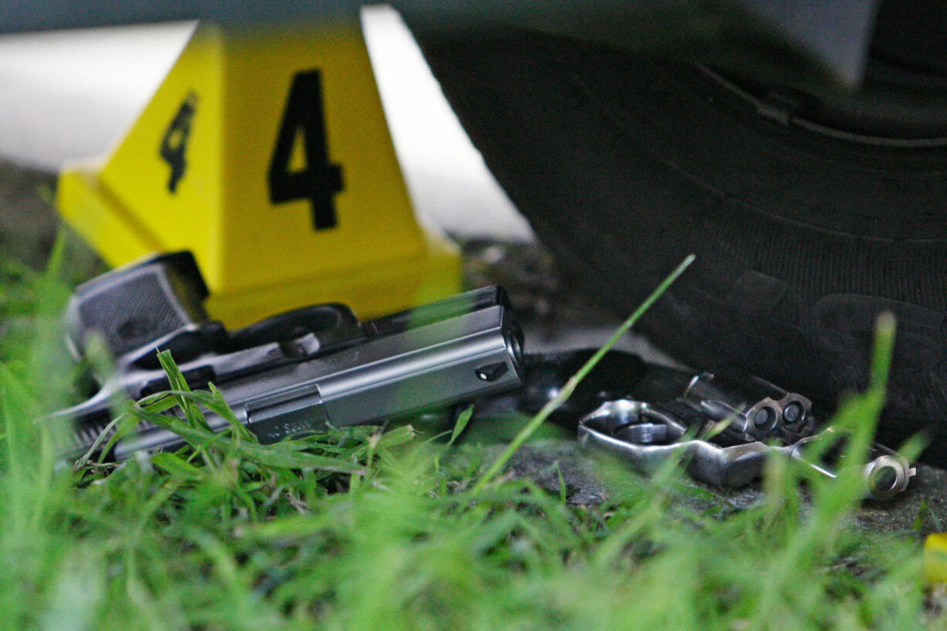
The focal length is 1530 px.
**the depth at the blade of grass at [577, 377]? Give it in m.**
around 0.524 meters

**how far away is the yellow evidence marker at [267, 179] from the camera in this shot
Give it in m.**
around 0.714 meters

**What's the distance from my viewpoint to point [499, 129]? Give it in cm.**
around 68.3 centimeters

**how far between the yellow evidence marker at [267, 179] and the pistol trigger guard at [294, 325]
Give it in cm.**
around 11.0 centimeters

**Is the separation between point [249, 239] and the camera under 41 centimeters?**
no

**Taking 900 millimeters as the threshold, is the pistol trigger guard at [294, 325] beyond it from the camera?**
no

